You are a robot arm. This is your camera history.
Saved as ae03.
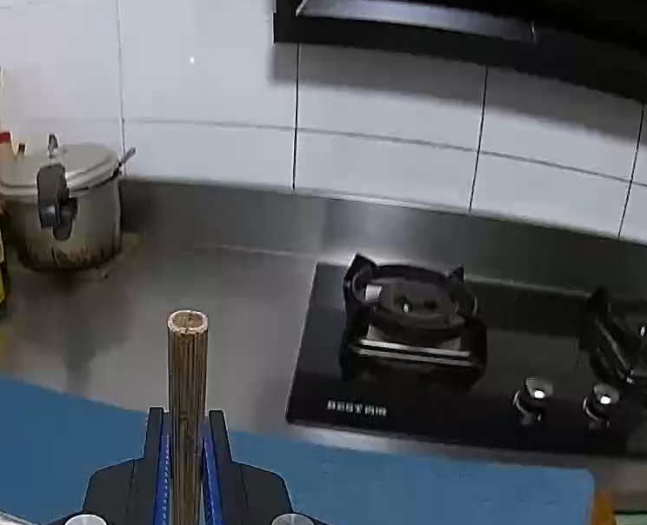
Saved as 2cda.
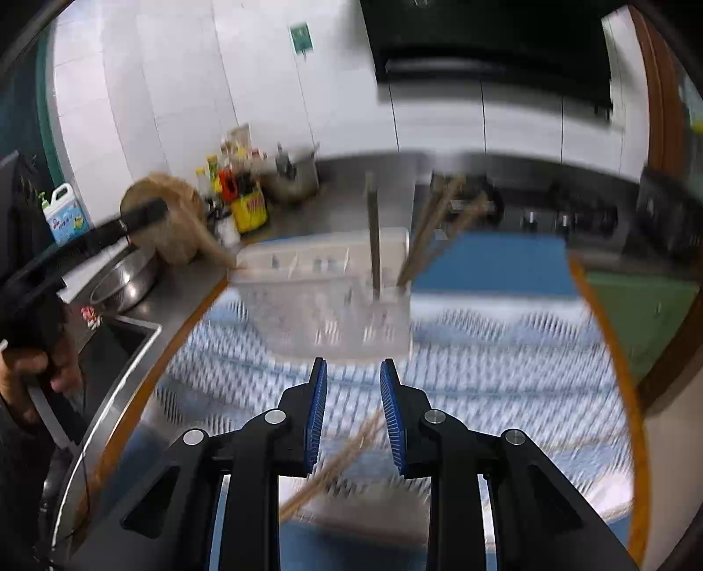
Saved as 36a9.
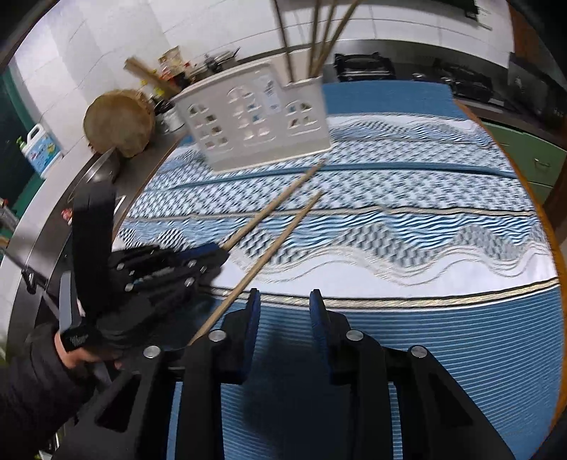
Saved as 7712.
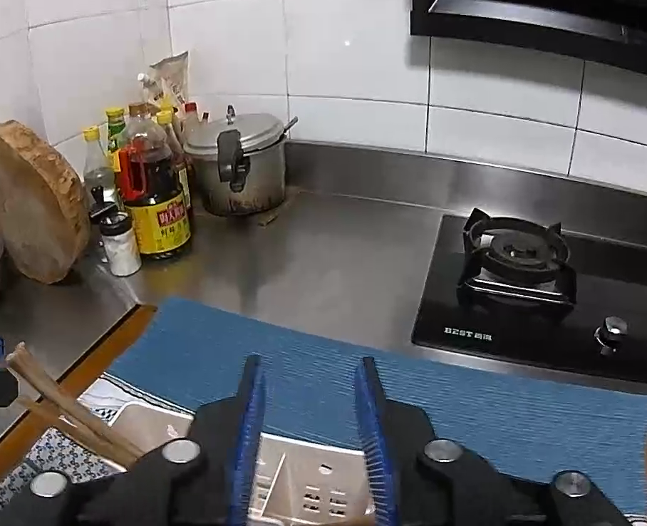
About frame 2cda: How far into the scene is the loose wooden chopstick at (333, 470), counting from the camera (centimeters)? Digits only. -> 23.5
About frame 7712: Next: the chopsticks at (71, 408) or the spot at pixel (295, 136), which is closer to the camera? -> chopsticks at (71, 408)
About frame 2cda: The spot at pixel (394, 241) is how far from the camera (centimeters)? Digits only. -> 27.9
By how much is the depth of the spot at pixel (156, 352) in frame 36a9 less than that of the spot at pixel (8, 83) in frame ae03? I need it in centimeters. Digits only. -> 84.4
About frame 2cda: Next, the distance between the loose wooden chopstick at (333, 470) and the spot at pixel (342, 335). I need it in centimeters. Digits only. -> 14.7
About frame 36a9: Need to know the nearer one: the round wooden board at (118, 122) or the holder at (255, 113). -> holder
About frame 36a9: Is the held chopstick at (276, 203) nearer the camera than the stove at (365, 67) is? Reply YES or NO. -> YES.
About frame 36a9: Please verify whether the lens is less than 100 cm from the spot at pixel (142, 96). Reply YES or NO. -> YES.
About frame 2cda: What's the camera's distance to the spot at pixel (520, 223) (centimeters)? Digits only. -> 58.7
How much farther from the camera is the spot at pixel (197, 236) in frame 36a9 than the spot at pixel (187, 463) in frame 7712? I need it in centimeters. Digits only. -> 18.3
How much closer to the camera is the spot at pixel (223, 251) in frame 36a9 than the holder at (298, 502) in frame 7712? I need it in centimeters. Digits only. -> 9.1
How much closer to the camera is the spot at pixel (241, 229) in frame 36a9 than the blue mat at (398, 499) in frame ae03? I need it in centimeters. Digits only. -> 20.3
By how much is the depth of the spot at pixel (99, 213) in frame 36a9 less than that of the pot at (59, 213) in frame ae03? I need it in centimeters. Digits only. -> 58.0
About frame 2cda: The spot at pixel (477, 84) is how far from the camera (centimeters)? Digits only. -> 63.1
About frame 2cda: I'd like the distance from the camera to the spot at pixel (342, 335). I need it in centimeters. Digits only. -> 29.7
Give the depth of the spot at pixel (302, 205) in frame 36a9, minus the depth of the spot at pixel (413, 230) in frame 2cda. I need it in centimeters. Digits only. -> -39.4
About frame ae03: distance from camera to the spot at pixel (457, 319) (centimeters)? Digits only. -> 73.3
